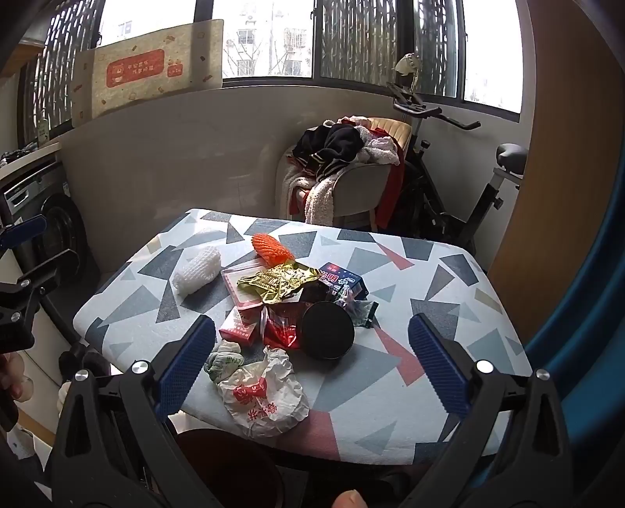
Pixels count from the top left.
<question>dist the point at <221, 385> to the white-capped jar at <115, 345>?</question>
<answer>I can't answer that: there isn't a white-capped jar in the photo.</answer>
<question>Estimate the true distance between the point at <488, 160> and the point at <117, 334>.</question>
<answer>The distance from the point at <488, 160> to the point at <117, 334> is 162.4cm.</answer>
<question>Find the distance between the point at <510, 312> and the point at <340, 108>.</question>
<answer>The direct distance between the point at <510, 312> and the point at <340, 108> works out to 140.9cm.</answer>
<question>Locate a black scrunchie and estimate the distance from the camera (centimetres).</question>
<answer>I can't spot any black scrunchie.</answer>
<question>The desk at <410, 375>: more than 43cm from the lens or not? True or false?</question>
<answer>false</answer>
